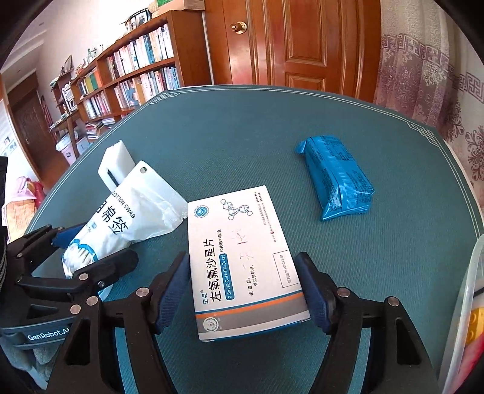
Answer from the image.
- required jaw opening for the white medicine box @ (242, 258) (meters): 0.062
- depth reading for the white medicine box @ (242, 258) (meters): 0.110
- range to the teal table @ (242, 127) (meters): 0.244
